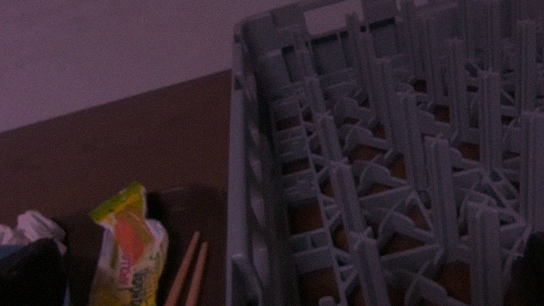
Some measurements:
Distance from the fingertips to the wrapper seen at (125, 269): 11.2 in.
